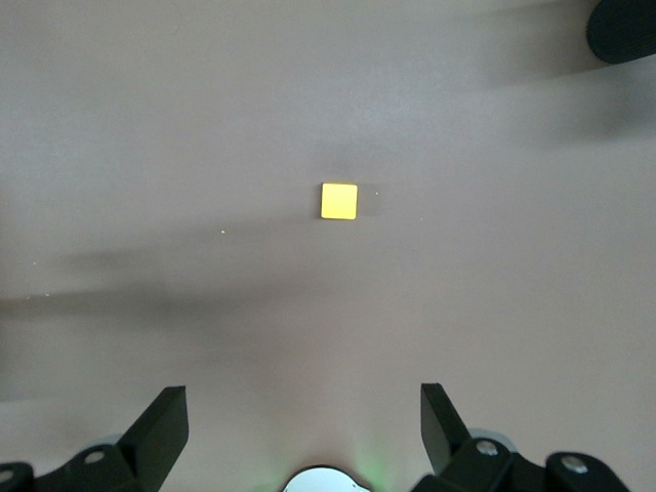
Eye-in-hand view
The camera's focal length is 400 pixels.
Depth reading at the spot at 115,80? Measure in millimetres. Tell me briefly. That's 574 millimetres.
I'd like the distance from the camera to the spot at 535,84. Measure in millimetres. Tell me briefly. Close to 574 millimetres.
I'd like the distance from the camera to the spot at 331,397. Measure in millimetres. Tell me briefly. Looks like 691 millimetres.
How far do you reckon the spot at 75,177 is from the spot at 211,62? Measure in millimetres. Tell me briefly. Looks like 276 millimetres.
